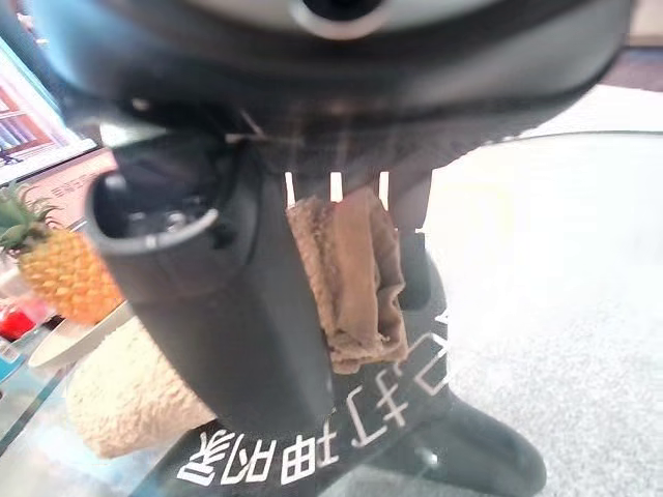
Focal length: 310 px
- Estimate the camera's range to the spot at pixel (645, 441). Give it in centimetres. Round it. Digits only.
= 31
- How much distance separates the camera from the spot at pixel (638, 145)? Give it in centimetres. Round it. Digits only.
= 63
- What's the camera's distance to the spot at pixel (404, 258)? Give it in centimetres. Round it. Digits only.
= 11
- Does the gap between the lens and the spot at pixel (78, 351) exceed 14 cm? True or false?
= True
